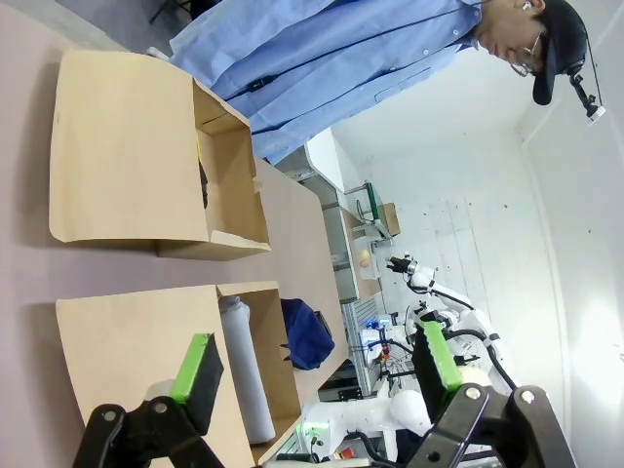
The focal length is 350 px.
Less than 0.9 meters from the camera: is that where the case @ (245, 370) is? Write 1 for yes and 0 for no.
1
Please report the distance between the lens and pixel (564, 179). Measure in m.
2.80 meters
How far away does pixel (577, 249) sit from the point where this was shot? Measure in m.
2.72 meters
